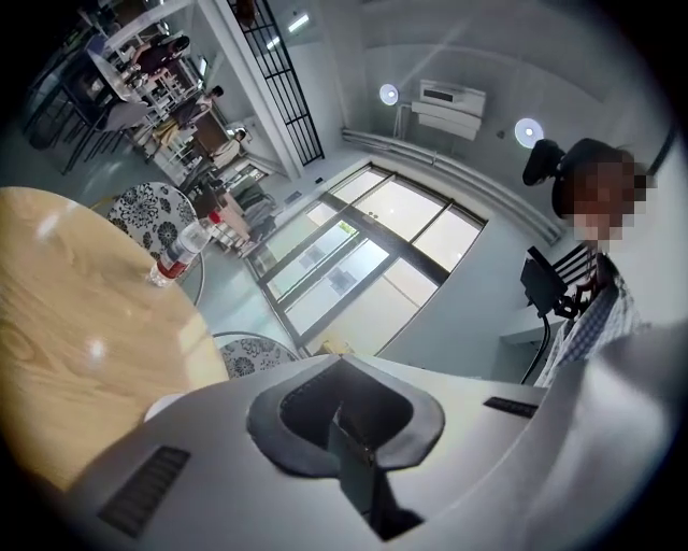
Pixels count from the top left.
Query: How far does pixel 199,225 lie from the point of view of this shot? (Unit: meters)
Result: Approx. 0.28 m.
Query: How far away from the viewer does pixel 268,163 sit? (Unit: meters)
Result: Approx. 4.06 m.
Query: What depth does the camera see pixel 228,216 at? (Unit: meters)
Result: Approx. 2.23 m.
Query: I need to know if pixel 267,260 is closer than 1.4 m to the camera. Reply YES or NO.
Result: NO.
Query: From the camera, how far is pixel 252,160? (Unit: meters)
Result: Approx. 4.23 m.
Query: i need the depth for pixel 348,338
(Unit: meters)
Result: Approx. 2.35 m.
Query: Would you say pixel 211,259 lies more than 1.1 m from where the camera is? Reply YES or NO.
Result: YES.
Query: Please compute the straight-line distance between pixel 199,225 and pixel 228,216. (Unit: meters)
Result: Approx. 2.61 m.
